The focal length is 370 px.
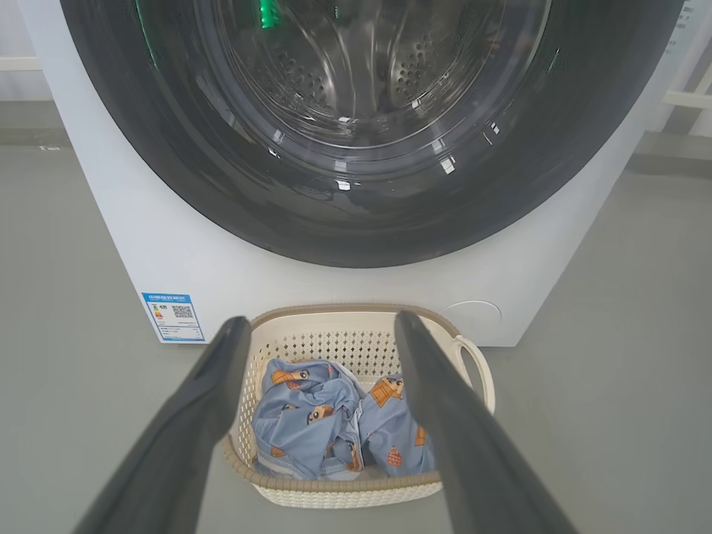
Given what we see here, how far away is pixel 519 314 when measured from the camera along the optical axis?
1.833ft

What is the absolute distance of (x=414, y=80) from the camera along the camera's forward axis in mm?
370

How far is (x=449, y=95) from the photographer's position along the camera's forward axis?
0.376 m

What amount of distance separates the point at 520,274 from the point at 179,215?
1.422 feet

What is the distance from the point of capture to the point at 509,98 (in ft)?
1.157

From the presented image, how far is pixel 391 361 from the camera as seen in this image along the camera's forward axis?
1.726 feet

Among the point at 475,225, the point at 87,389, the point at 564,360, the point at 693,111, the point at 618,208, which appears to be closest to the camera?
the point at 475,225

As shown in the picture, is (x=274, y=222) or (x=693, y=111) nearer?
(x=274, y=222)

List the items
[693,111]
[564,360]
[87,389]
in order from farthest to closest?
[693,111]
[564,360]
[87,389]

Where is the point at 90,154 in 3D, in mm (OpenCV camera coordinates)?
(-270, -114, 349)

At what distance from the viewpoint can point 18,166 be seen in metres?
0.890

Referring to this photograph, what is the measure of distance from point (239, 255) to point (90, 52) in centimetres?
24.6

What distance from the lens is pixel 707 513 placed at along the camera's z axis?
461mm

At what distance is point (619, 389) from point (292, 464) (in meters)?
0.516

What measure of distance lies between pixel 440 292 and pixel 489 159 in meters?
0.202

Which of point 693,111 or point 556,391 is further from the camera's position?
point 693,111

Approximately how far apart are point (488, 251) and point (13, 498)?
2.101ft

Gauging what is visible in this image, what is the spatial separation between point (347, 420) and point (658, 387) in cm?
51.0

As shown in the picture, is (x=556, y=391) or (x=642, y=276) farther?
(x=642, y=276)

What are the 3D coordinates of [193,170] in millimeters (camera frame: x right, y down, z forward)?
(-157, -93, 343)

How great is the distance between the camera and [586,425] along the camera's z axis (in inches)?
21.22

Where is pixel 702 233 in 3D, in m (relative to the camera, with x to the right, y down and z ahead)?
(0.901, -0.086, 0.978)

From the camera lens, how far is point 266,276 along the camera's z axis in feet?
1.545
